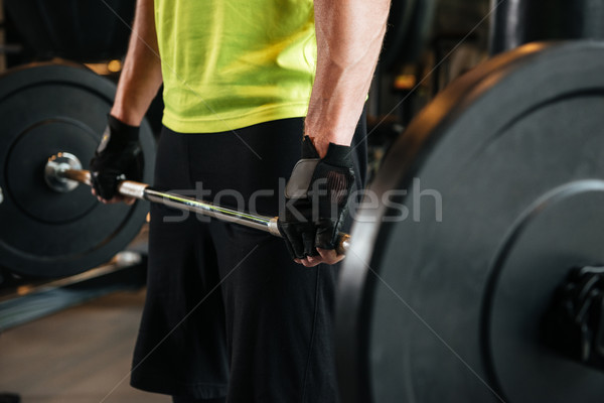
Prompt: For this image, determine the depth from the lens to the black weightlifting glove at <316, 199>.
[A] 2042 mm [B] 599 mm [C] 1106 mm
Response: [C]

